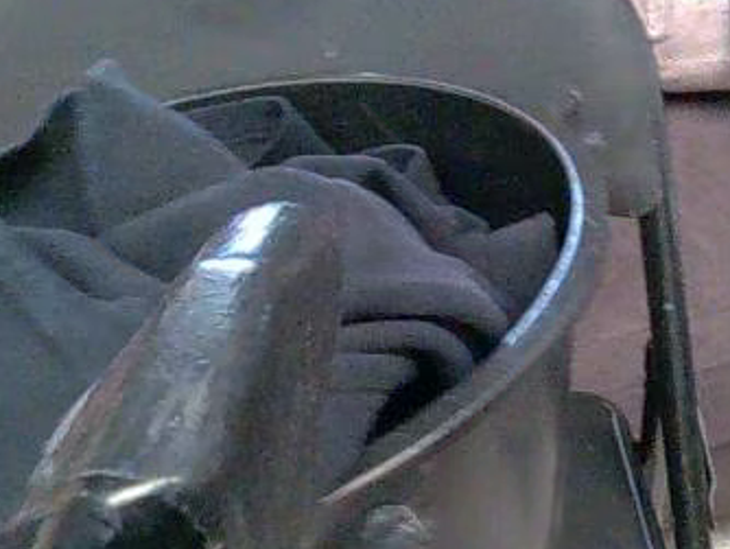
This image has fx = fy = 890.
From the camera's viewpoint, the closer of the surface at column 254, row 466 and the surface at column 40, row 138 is the surface at column 254, row 466.
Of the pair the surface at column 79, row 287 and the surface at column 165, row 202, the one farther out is the surface at column 165, row 202.
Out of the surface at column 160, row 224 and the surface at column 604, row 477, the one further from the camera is the surface at column 604, row 477.
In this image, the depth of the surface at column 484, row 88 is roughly 49.4 cm.
